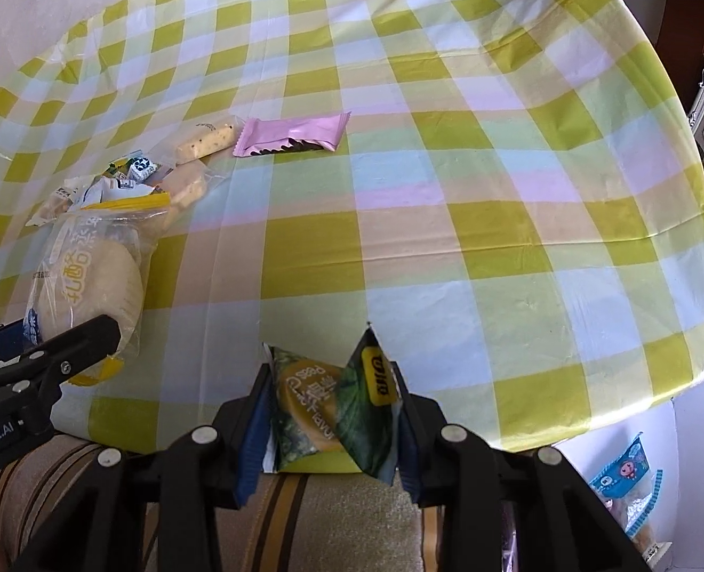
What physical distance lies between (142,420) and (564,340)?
229mm

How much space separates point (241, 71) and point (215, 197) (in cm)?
22.8

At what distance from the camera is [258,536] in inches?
3.73

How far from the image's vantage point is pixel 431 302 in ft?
0.54

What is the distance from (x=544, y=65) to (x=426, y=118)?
0.15 metres

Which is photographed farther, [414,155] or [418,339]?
[414,155]

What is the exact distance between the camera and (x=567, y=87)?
0.691ft

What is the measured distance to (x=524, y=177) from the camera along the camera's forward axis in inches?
8.05

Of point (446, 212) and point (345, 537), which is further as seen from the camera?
point (446, 212)

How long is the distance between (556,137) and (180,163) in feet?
0.99

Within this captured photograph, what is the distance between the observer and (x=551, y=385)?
13.7 cm

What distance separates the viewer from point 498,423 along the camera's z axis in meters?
0.13

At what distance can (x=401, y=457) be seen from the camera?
86 millimetres

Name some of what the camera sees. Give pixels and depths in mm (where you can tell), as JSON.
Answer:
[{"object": "purple-rimmed box", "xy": [695, 453]}, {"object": "blue snack packet", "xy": [625, 469]}, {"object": "green pea snack packet", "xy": [332, 411], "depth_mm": 91}]

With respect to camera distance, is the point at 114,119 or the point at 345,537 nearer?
the point at 345,537

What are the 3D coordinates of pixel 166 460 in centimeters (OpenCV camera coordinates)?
(-4.3, 4.2, 6.1)

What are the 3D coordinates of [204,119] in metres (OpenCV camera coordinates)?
(-0.145, -0.168, 0.275)

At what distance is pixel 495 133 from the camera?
0.23 m
